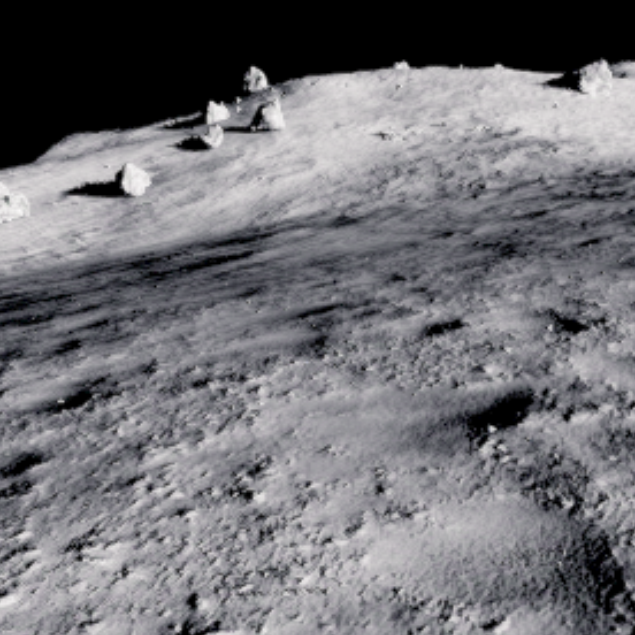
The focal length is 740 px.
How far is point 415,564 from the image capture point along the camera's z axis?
9.50 ft

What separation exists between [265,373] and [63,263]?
103 ft

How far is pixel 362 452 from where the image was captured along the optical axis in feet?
13.1

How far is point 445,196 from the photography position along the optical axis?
1407 inches

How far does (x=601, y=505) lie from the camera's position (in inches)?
129

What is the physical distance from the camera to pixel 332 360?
597 cm

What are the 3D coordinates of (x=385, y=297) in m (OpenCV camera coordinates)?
(0.76, -0.21, 8.71)

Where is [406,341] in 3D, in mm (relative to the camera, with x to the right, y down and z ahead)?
(729, 218, 6370)

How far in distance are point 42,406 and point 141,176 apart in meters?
45.2

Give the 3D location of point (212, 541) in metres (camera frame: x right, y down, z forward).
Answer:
(-0.46, 0.98, 3.15)

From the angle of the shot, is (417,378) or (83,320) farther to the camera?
(83,320)

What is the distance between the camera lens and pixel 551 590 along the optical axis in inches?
106

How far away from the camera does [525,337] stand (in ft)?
20.2

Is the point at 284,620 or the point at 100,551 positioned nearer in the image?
the point at 284,620

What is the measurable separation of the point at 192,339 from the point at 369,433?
3618 millimetres

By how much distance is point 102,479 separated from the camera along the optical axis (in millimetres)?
3852

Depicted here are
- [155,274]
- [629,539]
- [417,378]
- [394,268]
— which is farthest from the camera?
[155,274]

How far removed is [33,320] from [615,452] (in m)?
9.29

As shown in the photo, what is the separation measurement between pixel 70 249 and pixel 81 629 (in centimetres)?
3801

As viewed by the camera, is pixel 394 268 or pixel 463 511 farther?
pixel 394 268

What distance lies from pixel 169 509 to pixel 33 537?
0.64 metres

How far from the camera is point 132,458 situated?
4.12m

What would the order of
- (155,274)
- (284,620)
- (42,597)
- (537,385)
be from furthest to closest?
(155,274), (537,385), (42,597), (284,620)
